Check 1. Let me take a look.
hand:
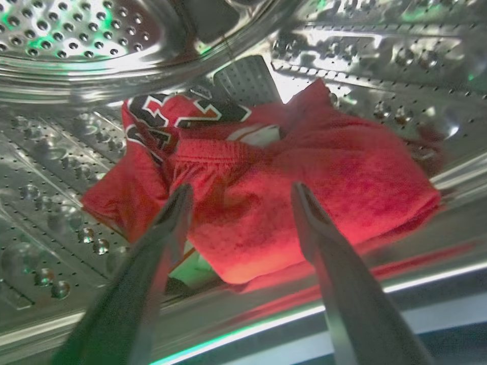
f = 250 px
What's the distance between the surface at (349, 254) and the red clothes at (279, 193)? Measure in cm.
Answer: 6.2cm
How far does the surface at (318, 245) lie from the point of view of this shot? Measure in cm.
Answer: 7.7cm
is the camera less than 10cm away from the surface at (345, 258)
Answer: yes
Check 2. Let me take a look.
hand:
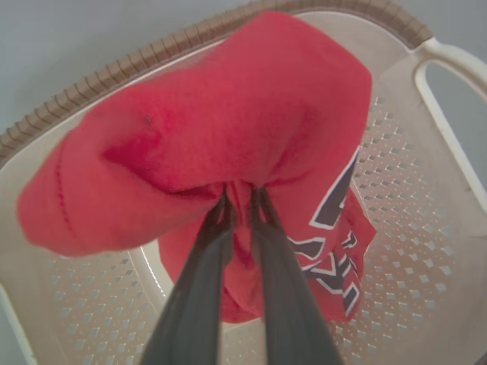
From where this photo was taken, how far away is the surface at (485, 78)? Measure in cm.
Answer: 11.5cm
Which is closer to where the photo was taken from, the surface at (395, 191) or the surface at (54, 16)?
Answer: the surface at (54, 16)
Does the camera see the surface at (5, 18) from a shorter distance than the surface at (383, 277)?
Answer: yes
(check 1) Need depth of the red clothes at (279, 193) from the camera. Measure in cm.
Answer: 13.1cm
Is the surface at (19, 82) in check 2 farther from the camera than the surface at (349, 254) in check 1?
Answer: yes
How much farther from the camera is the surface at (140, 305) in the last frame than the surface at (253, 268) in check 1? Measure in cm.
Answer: 12.2cm
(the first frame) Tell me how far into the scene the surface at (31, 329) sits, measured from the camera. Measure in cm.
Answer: 11.9cm
